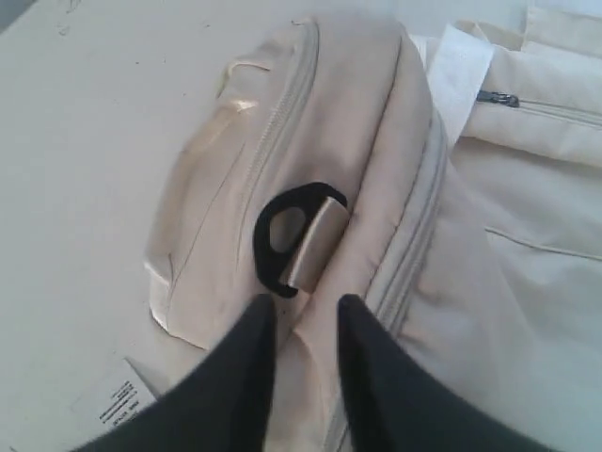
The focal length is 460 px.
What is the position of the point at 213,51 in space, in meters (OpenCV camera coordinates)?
(-0.076, -0.134, 0.407)

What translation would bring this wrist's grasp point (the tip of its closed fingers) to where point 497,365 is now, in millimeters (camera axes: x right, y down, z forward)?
(115, 63, 157)

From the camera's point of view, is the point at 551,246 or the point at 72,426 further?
the point at 551,246

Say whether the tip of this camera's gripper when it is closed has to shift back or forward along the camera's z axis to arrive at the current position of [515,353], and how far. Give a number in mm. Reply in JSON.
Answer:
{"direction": "forward", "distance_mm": 167}

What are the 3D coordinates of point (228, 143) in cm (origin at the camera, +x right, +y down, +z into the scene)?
(-5.6, -4.8, 36.3)

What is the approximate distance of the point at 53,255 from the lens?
35.5cm

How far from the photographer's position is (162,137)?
382mm

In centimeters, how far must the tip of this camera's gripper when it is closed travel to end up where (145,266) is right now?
25.7

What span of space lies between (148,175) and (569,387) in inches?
12.95

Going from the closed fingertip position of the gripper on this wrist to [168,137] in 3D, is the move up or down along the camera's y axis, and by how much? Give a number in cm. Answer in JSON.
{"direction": "up", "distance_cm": 8.8}

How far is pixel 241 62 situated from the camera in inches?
15.33

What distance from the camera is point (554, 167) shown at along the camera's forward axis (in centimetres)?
33.8

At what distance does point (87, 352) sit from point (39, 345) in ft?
0.118

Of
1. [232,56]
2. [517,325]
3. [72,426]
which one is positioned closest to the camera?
[72,426]

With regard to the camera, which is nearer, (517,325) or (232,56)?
(517,325)

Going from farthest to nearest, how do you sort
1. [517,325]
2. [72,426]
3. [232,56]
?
[232,56]
[517,325]
[72,426]

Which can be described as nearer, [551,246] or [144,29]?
[551,246]

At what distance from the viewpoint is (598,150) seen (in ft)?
1.072

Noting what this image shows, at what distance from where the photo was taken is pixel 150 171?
37.4 cm

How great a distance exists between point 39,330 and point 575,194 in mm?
396

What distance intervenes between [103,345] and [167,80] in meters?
0.218

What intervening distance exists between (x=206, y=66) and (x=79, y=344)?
24.2cm

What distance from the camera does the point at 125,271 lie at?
13.76 inches

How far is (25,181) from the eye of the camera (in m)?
0.372

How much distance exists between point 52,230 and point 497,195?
334 mm

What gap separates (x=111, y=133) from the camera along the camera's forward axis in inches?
15.11

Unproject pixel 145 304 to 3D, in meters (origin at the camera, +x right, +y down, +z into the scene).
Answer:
(-0.113, 0.073, 0.342)
